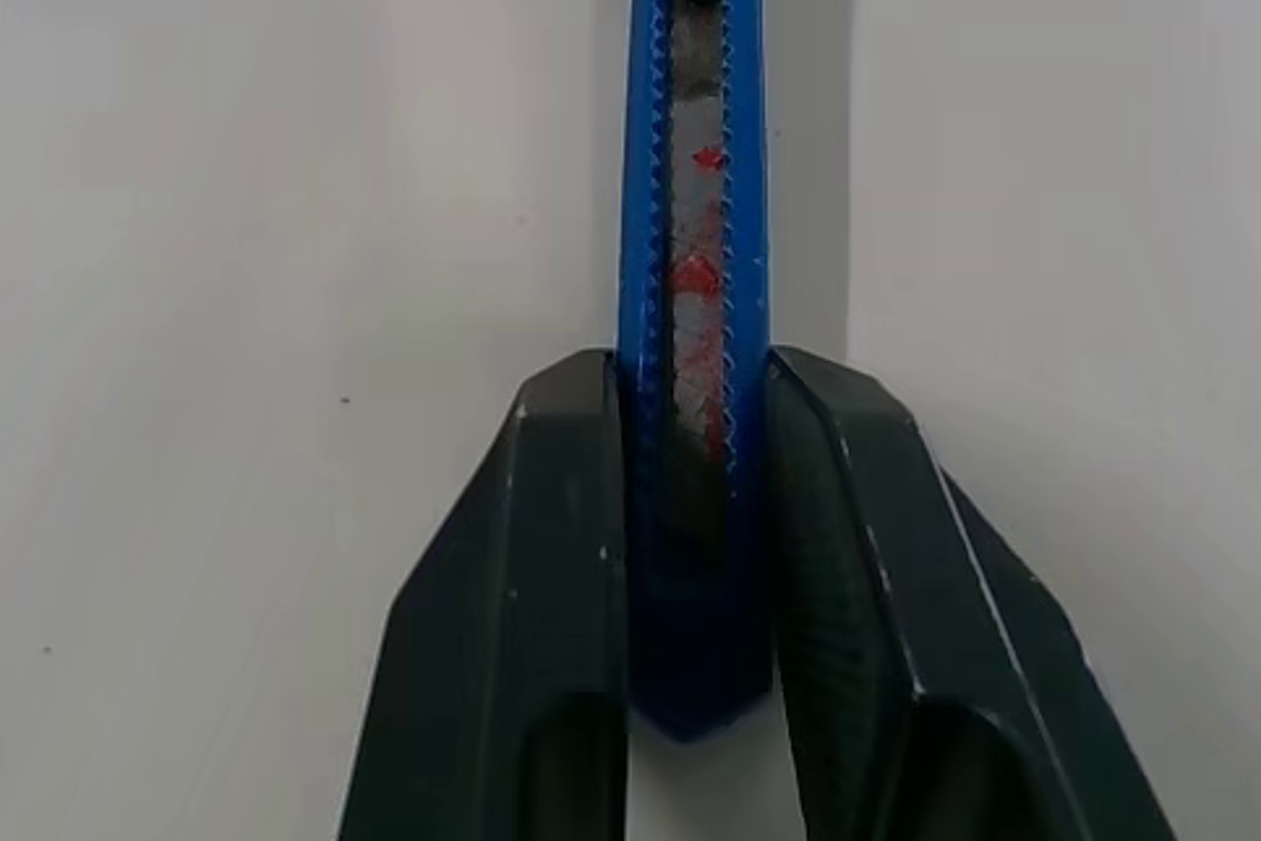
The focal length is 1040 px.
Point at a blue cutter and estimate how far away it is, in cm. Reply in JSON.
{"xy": [690, 212], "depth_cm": 9.8}
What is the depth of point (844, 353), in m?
0.098
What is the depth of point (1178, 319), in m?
0.098
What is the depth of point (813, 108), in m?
0.111
